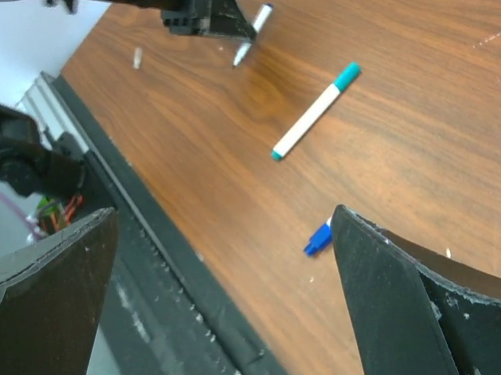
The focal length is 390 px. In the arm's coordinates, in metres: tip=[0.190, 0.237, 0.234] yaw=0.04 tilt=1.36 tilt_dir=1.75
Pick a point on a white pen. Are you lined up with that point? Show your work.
White pen: pixel (265, 10)
Spot straight below the gripper: (367, 289)
Offset right in the image ~ -0.068 m
Offset up in the image ~ 0.333 m
Image right, in the arm's axes = (cos(yaw), sin(yaw)) = (cos(0.04), sin(0.04)) = (0.999, 0.040)
Image up, in the arm's axes = (-sin(yaw), cos(yaw)) = (-0.040, 0.999)
Move = offset right * image right + offset up * image up = -0.068 * (0.999, 0.040) + 0.333 * (-0.040, 0.999) = (-0.081, 0.330) m
Target = tip + move = (0.190, 0.237) + (-0.081, 0.330) = (0.109, 0.567) m
Distance to move = sqrt((-0.081)**2 + 0.330**2) = 0.340 m
Lined up (within 0.02 m)? 0.340 >= 0.02, so no
